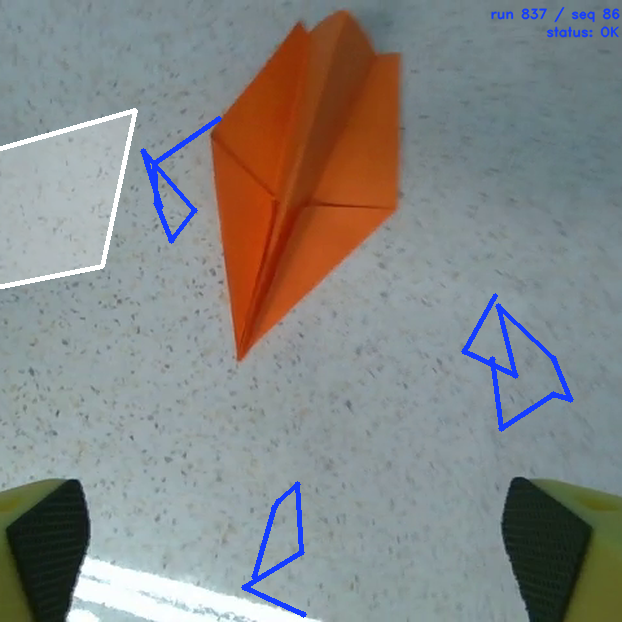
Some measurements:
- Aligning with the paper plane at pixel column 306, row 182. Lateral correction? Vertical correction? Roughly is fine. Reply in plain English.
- 8 millimeters to the right and 14 millimeters up, roughly.
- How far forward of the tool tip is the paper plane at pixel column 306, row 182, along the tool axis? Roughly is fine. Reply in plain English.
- Around 221 millimeters to go.
